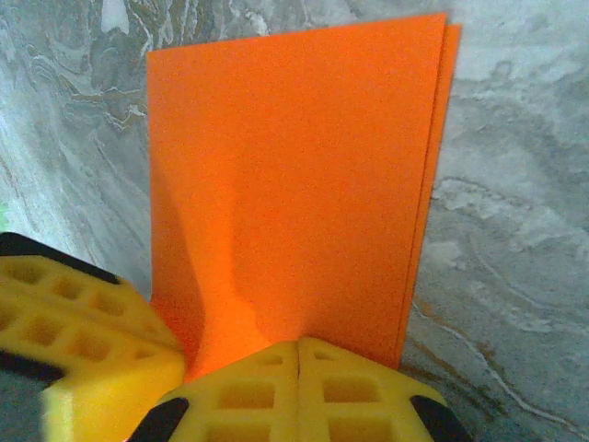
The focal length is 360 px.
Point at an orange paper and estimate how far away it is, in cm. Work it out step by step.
Position in the image: (295, 142)
Edges: (302, 32), (308, 334)
Span in the image = sqrt((308 - 302)^2 + (334 - 32)^2) = 302 px
Actual span ≈ 7.2 cm
Distance from the camera = focal length * actual span / span in the image = 360 * 7.2 / 302 = 8.6 cm
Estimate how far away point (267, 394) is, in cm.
7.2
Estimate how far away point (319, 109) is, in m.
0.080
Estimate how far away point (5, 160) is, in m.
0.255
